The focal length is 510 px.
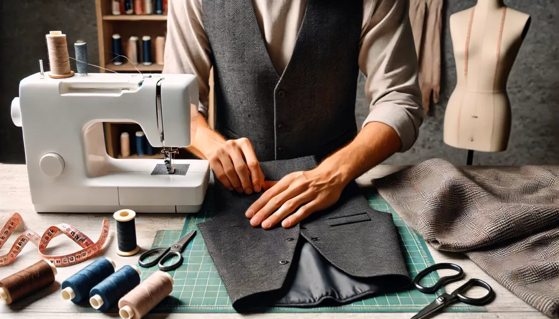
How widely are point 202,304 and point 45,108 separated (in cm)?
69

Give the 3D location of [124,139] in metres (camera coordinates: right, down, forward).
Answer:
(-1.17, -0.15, 3.85)

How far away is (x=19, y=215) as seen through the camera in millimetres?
1354

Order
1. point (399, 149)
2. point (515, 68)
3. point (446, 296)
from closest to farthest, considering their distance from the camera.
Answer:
point (446, 296)
point (399, 149)
point (515, 68)

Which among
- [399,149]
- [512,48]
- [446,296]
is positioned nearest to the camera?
[446,296]

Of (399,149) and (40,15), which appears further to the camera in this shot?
(40,15)

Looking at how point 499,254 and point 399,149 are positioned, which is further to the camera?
point 399,149

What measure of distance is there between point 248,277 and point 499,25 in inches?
79.3

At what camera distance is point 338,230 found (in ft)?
4.19

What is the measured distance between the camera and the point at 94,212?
142 centimetres

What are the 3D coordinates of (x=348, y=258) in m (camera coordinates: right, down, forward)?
(0.16, 0.22, 1.15)

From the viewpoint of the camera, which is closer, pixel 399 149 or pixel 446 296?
pixel 446 296

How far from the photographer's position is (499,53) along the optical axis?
8.21ft

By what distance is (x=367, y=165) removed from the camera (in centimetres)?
155

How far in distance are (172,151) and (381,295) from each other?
702 millimetres

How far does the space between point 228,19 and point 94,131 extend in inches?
23.3

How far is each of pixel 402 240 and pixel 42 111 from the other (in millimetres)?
984

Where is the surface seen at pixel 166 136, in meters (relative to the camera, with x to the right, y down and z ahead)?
(-0.30, -0.06, 1.35)

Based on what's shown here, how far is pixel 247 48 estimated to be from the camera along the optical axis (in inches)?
68.3

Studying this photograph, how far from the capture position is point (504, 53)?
8.20 feet

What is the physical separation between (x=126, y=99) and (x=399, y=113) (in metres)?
0.83

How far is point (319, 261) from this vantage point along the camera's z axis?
45.3 inches

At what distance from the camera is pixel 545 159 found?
3834mm
